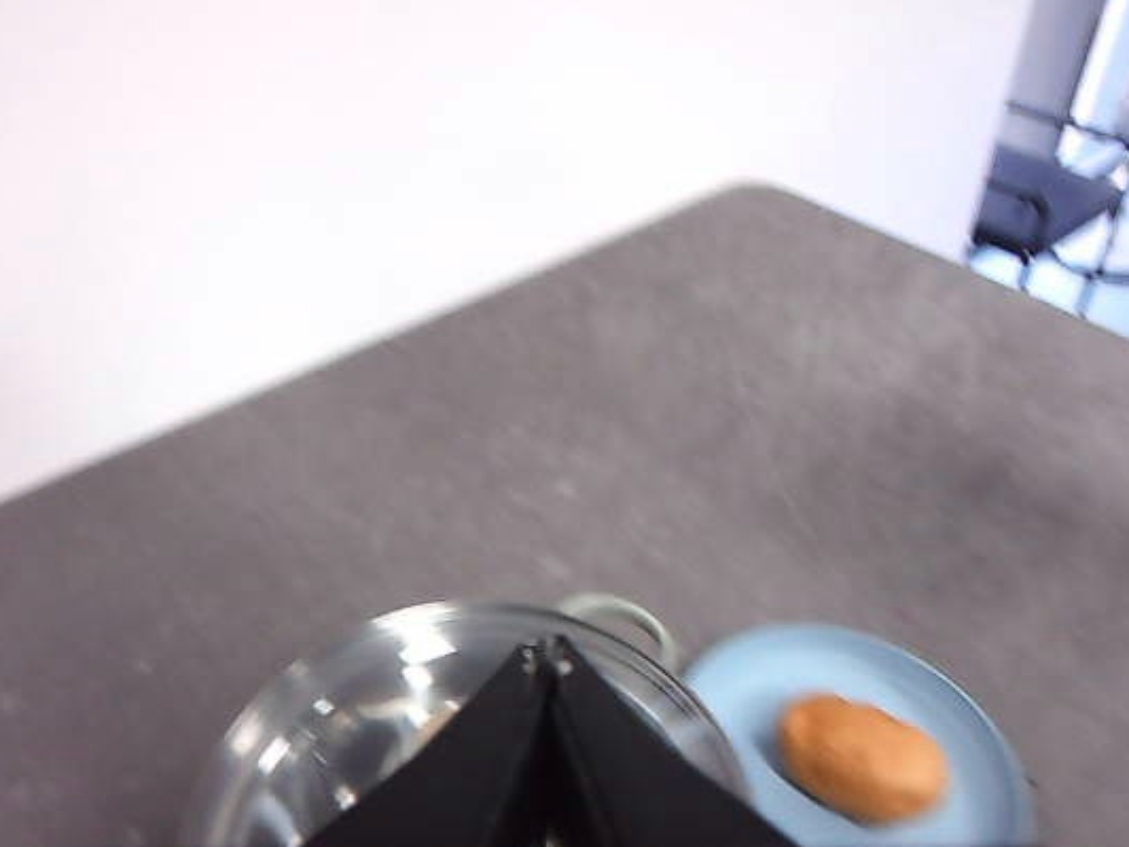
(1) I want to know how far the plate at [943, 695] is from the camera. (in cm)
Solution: 60.3 centimeters
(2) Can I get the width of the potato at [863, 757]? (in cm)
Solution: 6.0 centimeters
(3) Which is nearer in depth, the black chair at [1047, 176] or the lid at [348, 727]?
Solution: The lid
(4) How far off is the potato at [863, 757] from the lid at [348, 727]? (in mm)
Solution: 278 millimeters
